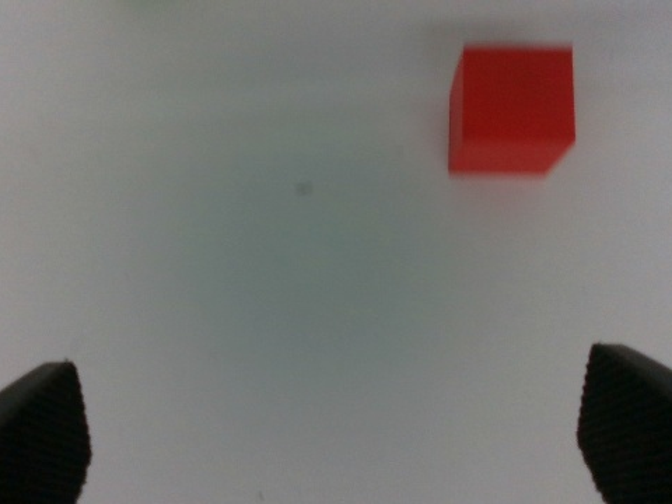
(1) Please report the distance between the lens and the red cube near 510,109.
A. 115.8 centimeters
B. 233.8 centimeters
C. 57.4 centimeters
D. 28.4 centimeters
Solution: D. 28.4 centimeters
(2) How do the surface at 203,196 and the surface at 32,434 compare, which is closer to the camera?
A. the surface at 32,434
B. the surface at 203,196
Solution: A. the surface at 32,434
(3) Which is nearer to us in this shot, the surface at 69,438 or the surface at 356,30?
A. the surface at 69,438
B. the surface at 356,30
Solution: A. the surface at 69,438
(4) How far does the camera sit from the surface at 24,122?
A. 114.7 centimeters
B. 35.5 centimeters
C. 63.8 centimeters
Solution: B. 35.5 centimeters
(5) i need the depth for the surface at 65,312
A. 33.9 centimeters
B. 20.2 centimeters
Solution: A. 33.9 centimeters
